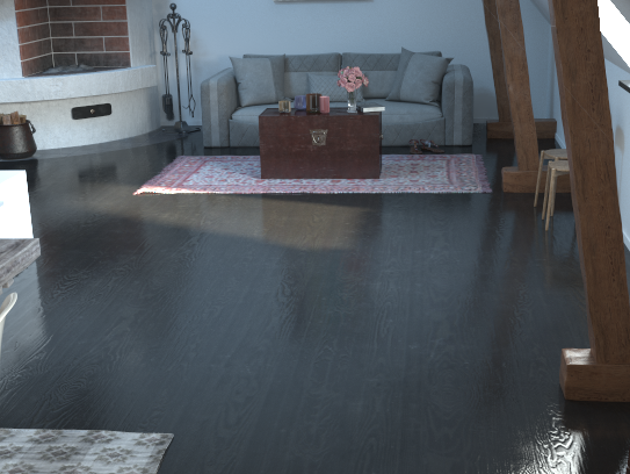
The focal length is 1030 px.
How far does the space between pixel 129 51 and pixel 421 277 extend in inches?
216

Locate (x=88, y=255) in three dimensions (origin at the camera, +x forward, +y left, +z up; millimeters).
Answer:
(6050, 1328, -107)

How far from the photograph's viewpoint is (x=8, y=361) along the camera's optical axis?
4.45 m

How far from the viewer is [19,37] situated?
9260mm

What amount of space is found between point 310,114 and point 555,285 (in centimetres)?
314

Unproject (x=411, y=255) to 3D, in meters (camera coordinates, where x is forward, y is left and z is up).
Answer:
(5.87, -0.55, -0.10)

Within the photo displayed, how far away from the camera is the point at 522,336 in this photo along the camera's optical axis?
458cm

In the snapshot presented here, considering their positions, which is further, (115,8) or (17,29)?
(115,8)

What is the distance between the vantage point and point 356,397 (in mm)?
3983

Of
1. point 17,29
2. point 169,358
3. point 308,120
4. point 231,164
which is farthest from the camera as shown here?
point 17,29

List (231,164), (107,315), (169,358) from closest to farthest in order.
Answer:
(169,358), (107,315), (231,164)

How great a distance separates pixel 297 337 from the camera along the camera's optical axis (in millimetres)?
4637

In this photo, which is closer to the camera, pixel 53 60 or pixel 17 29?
pixel 17 29

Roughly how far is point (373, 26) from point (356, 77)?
2.47 meters

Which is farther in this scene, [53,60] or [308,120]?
[53,60]

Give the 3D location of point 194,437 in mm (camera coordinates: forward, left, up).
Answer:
(3686, 435, -721)

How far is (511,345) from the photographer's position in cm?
447

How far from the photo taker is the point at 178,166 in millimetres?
8554

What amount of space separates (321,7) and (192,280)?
538 centimetres

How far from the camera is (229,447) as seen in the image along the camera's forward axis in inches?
142

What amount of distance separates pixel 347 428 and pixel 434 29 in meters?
7.06

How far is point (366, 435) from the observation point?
12.0 ft

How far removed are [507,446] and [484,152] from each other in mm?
5515
